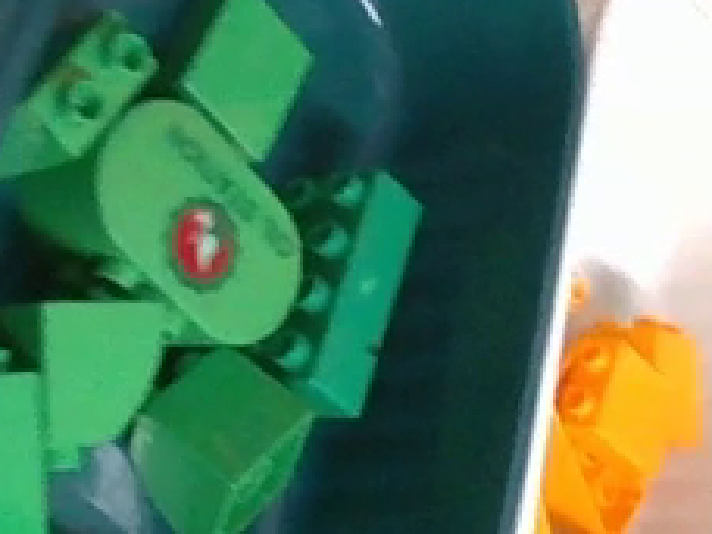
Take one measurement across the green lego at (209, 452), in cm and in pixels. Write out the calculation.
Actual size ≈ 4.0 cm
Opposite edges: (158, 505), (279, 383)
Size in pixels = √((279 - 158)² + (505 - 383)²) = 172 px
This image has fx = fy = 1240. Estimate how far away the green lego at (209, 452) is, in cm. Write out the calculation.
Distance = focal length · actual size / size in pixels = 1240 · 4.0 / 172 = 28.8 cm
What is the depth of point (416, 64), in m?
0.376
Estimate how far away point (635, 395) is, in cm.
39.8
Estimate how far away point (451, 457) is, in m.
0.308
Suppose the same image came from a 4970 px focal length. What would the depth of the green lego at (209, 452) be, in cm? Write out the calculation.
Distance = focal length · actual size / size in pixels = 4970 · 4.0 / 172 = 115.6 cm
